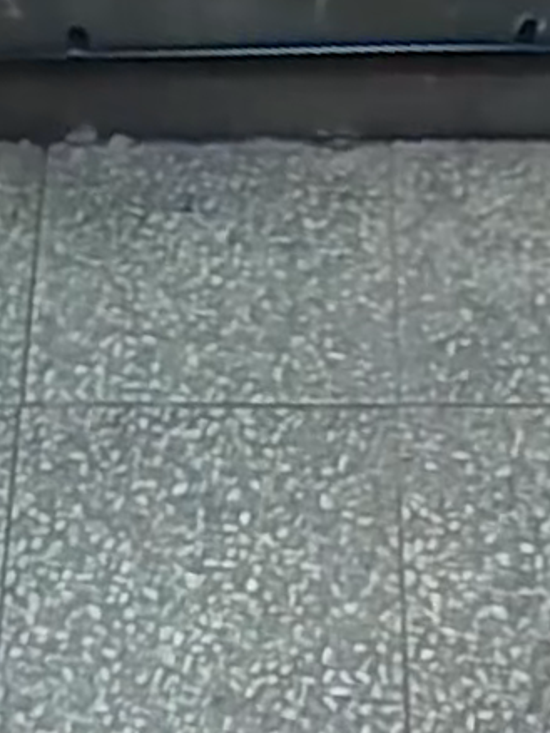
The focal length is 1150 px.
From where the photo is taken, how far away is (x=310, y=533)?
1.150 m

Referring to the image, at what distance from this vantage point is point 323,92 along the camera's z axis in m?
1.301

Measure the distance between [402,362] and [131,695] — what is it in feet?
1.477

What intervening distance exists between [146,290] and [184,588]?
34.2 cm

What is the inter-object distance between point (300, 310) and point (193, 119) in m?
0.262

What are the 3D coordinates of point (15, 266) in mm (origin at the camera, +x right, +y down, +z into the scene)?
(-288, -108, 1292)

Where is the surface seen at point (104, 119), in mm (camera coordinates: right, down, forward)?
(-195, -278, 1348)

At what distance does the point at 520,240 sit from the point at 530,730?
1.775ft

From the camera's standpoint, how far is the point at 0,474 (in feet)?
3.872

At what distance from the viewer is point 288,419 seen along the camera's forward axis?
1.207 metres

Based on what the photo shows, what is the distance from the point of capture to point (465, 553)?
114.0 centimetres

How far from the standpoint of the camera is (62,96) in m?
1.321

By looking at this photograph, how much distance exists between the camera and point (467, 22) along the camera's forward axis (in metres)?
1.208

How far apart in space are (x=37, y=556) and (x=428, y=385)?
0.444 m

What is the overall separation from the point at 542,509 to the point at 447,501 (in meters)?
0.096

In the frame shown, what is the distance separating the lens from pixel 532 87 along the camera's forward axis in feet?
4.249

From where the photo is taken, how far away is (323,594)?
1.121 m

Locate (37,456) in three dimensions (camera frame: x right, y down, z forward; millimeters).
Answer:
(-247, 94, 1190)
